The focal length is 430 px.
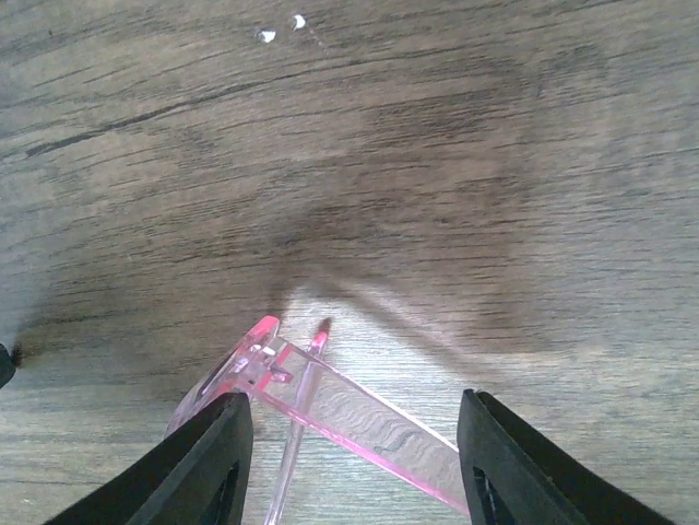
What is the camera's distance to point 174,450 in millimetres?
65

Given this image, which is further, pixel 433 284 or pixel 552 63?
pixel 433 284

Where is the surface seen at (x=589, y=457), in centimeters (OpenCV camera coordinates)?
(6.6, 5.3, 11.5)

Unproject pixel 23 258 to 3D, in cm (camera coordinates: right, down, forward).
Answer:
(-10.6, -0.1, 13.8)

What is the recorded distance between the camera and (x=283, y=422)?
136 mm

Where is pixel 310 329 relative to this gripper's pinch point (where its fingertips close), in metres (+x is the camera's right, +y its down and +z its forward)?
(-0.012, -0.015, 0.026)

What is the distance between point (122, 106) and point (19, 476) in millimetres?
168

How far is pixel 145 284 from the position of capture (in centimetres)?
13.0

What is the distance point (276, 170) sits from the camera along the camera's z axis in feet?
0.355

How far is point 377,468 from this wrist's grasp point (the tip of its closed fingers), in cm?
4.9

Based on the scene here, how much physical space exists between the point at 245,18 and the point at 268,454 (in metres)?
0.128

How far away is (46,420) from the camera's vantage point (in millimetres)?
163

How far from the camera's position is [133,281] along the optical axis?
0.131 m

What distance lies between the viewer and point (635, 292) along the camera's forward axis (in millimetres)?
98

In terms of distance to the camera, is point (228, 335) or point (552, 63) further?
point (228, 335)

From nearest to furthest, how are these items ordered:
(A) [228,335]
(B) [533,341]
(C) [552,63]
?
1. (C) [552,63]
2. (B) [533,341]
3. (A) [228,335]

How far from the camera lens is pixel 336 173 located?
0.105 m

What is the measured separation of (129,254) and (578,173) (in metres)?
0.122

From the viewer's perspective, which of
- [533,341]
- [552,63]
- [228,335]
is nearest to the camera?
[552,63]

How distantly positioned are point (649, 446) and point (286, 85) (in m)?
0.129

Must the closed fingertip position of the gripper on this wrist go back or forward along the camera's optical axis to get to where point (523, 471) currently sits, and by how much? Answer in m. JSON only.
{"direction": "back", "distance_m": 0.030}

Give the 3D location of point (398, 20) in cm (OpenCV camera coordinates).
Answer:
(1.1, -5.2, 9.1)

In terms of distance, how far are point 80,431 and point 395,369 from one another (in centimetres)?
12.7

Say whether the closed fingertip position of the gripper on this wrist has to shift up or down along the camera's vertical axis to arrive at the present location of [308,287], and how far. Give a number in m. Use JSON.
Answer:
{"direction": "up", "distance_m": 0.028}

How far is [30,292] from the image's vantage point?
142mm

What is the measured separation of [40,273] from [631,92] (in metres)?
0.171

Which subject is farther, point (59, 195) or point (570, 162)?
point (59, 195)
